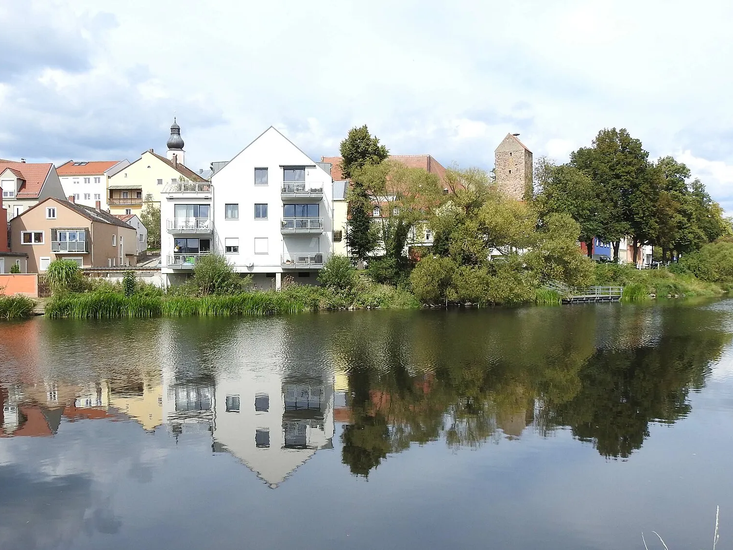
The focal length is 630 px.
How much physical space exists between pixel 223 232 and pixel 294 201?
5.83 metres

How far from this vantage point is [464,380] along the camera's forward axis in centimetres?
1826

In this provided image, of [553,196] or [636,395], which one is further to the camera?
[553,196]

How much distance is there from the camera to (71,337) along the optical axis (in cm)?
2727

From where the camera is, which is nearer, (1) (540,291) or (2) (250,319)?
(2) (250,319)

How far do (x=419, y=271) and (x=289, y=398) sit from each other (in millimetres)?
29074

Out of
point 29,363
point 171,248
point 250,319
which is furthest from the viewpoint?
point 171,248

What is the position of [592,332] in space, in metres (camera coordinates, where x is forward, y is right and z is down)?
(30.56, 10.57, 2.70)

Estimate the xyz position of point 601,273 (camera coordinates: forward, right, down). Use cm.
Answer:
(5726, 2054, -15)

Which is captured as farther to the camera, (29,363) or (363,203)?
(363,203)

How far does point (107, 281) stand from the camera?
42782 millimetres

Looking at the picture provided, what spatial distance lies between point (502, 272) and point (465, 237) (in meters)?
3.65

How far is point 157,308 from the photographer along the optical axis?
127ft

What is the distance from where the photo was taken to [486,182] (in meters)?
47.0

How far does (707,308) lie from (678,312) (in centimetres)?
482

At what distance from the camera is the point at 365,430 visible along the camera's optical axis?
13.2m

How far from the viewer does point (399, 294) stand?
45565mm

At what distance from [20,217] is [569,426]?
49.3 m

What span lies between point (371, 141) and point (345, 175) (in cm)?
340

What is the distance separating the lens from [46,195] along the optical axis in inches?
2441

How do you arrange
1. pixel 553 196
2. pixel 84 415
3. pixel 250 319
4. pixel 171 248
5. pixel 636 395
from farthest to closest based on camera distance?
pixel 553 196, pixel 171 248, pixel 250 319, pixel 636 395, pixel 84 415

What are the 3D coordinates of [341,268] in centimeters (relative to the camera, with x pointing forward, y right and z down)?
(4352, -173, -42)

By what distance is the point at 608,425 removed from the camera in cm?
1394
